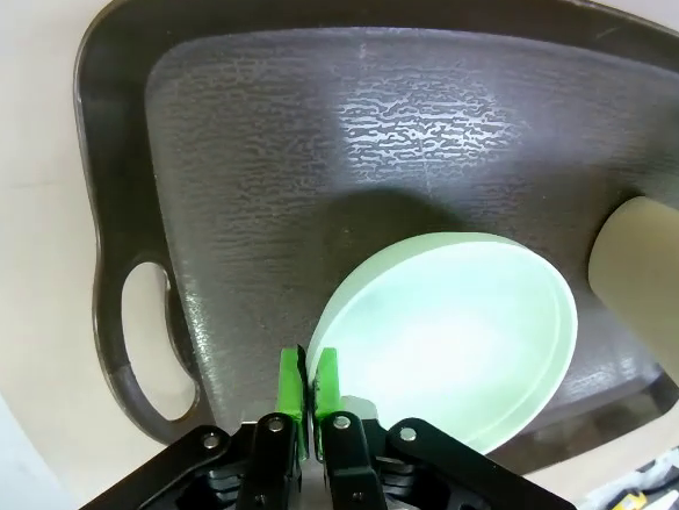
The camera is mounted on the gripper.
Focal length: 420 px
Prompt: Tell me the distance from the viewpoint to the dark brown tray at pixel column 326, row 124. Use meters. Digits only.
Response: 0.159

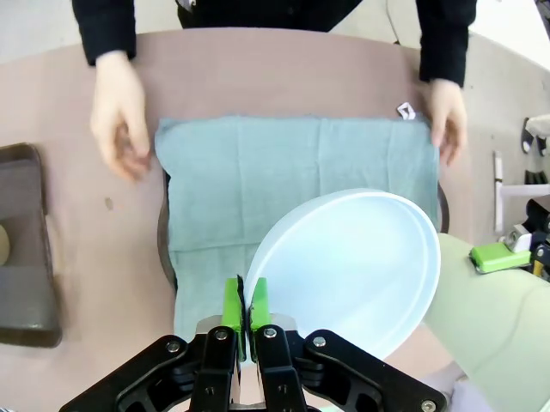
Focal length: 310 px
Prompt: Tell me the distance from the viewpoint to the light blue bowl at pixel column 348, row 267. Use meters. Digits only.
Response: 0.179

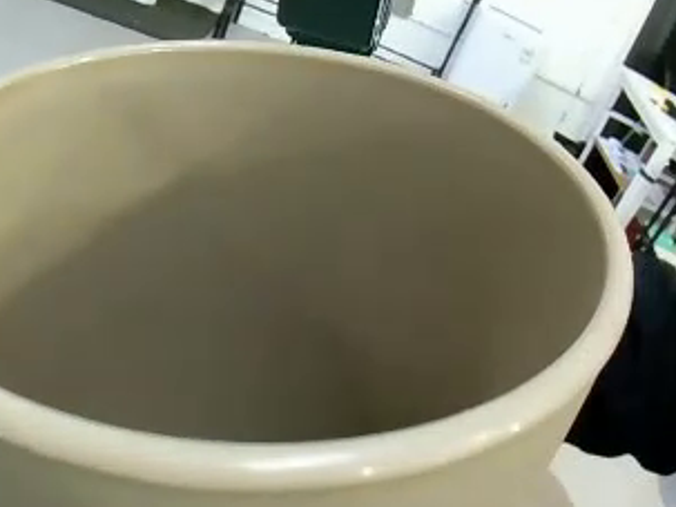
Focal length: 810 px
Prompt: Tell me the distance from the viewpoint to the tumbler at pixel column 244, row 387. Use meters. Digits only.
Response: 0.145

